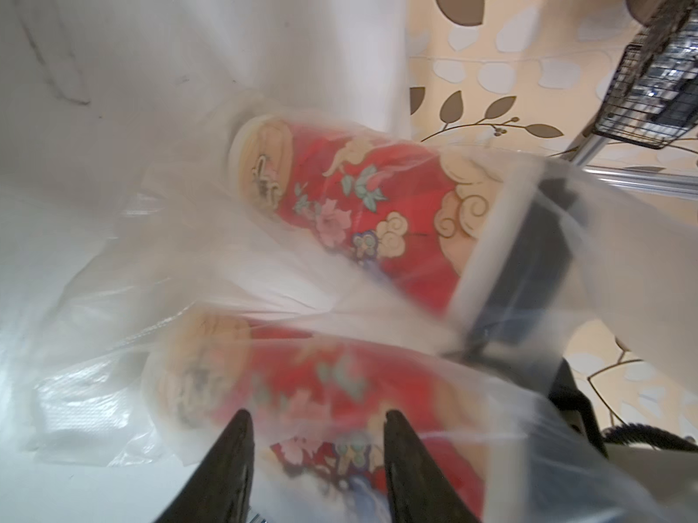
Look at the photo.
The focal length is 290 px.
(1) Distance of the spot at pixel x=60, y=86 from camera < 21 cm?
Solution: Yes.
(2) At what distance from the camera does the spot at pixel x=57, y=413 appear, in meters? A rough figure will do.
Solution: It's about 0.12 m away.
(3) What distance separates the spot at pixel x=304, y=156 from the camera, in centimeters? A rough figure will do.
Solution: About 16 cm.
